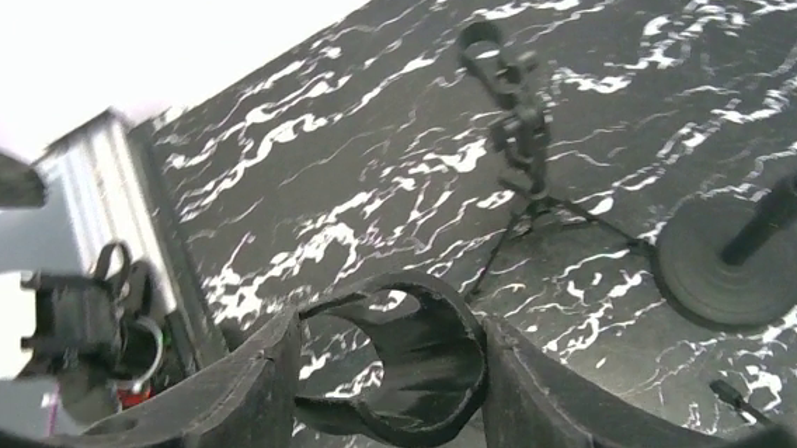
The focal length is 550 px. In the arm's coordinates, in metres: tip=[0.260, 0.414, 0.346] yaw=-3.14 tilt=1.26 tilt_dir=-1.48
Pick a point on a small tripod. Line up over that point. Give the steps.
Small tripod: pixel (519, 134)
Where the gripper would land: (398, 330)
Error right in the image ≈ 0.037 m
Error up in the image ≈ 0.138 m
Image right, in the arm's axes = (cos(yaw), sin(yaw)) = (cos(-3.14), sin(-3.14)) = (-1.000, -0.002)
Image up, in the arm's axes = (-sin(yaw), cos(yaw)) = (0.002, -1.000)
Move = error right × image right + error up × image up = 0.037 × (-1.000, -0.002) + 0.138 × (0.002, -1.000) = (-0.037, -0.138) m
New position = tip + move = (0.260, 0.414) + (-0.037, -0.138) = (0.223, 0.276) m
Length of the move = √((-0.037)² + (-0.138)²) = 0.143 m
Lined up before the move (within 0.02 m)? 0.143 ≥ 0.02, so no
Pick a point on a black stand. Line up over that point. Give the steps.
Black stand: pixel (728, 260)
Where the gripper would land: (398, 330)
Error right in the image ≈ 0.184 m
Error up in the image ≈ 0.113 m
Image right, in the arm's axes = (cos(yaw), sin(yaw)) = (cos(-3.14), sin(-3.14)) = (-1.000, -0.002)
Image up, in the arm's axes = (-sin(yaw), cos(yaw)) = (0.002, -1.000)
Move = error right × image right + error up × image up = 0.184 × (-1.000, -0.002) + 0.113 × (0.002, -1.000) = (-0.184, -0.113) m
New position = tip + move = (0.260, 0.414) + (-0.184, -0.113) = (0.076, 0.301) m
Length of the move = √((-0.184)² + (-0.113)²) = 0.216 m
Lined up before the move (within 0.02 m)? 0.216 ≥ 0.02, so no
